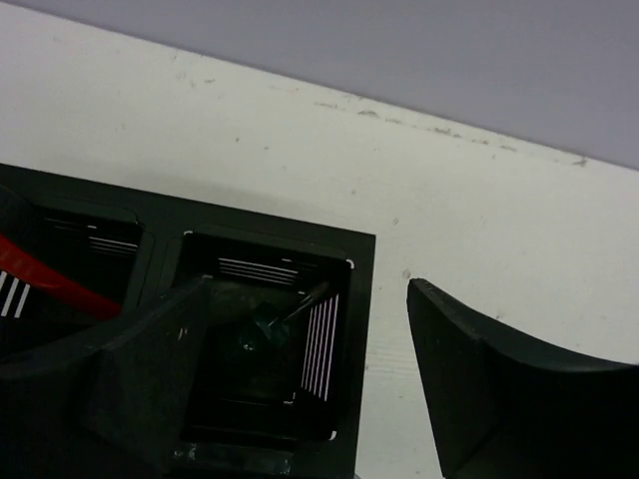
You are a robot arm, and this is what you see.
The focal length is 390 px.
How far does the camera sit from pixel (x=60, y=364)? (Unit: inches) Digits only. 3
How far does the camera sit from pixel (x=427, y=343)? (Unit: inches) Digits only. 5
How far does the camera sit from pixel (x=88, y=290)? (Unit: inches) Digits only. 7
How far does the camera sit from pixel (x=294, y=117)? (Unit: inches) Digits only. 13
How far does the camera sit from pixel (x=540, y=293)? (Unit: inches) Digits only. 14
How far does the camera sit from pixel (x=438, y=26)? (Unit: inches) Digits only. 11
